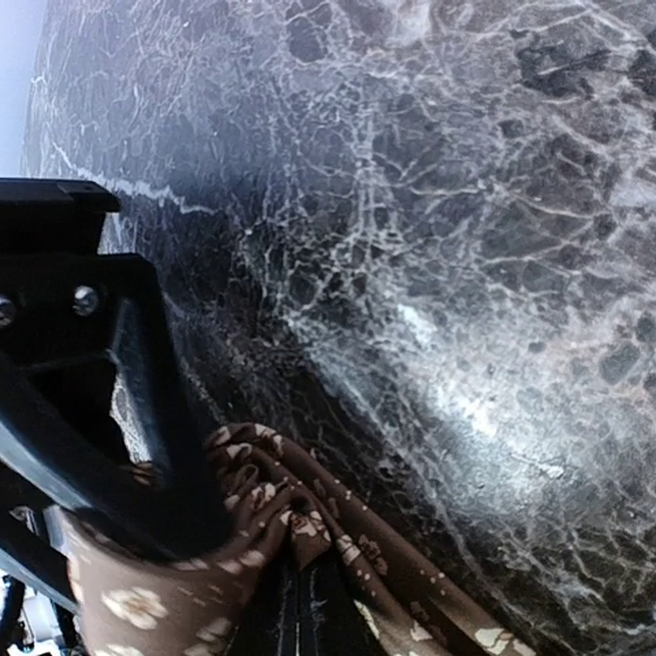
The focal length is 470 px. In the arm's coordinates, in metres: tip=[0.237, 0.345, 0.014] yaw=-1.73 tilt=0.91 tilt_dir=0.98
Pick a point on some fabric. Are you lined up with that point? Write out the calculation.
Fabric: at (142, 608)
Spot straight below the gripper: (322, 554)
Gap right in the image ≈ 0.003 m
Gap up in the image ≈ 0.008 m, ignoring height (the point only appears below the landing spot because of the viewpoint)
Image right, in the arm's axes = (cos(yaw), sin(yaw)) = (cos(-1.73), sin(-1.73)) = (-0.159, -0.987)
Image up, in the arm's axes = (-sin(yaw), cos(yaw)) = (0.987, -0.159)
Move = gap right × image right + gap up × image up = 0.003 × (-0.159, -0.987) + 0.008 × (0.987, -0.159) = (0.007, -0.004) m
Goal = tip + move = (0.237, 0.345) + (0.007, -0.004) = (0.244, 0.341) m
Length of the move = √(0.007² + (-0.004)²) = 0.008 m
Lined up (within 0.02 m)? 0.008 < 0.02, so yes
